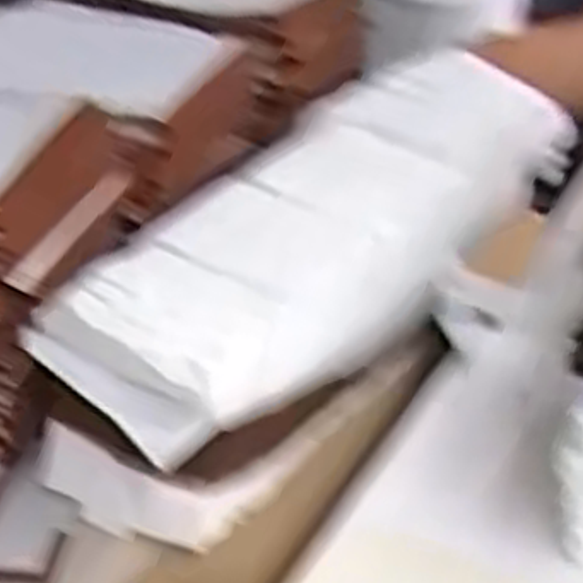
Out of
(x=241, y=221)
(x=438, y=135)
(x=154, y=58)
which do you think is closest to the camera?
(x=241, y=221)

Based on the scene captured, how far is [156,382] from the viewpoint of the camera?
0.611 m

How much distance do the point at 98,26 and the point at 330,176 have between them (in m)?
0.255

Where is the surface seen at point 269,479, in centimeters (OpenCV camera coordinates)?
(-1.2, 10.2, 67.5)

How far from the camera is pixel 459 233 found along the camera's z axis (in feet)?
2.603

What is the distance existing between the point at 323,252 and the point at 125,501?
0.564 ft

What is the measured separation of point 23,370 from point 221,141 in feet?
0.873

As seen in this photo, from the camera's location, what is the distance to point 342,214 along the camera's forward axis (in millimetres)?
702

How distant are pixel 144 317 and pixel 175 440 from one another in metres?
0.066

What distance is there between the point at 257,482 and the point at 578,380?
175 millimetres

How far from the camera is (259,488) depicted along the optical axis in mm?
676

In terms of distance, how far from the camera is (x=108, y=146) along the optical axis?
30.04 inches

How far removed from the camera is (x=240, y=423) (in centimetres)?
63.8

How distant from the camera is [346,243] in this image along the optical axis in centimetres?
68.1

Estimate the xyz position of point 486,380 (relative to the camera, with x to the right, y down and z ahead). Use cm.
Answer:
(11.5, 5.3, 74.9)

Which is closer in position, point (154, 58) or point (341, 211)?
point (341, 211)

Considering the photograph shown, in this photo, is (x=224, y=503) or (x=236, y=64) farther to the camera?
(x=236, y=64)

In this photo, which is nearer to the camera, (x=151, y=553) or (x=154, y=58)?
(x=151, y=553)

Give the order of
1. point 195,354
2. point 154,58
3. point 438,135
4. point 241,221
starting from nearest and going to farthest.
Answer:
point 195,354 → point 241,221 → point 438,135 → point 154,58

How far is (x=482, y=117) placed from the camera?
0.812 meters

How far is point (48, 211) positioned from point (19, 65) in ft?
0.317

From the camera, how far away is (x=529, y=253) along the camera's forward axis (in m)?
0.882

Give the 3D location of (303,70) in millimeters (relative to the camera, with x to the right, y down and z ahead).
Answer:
(7, -148, 876)
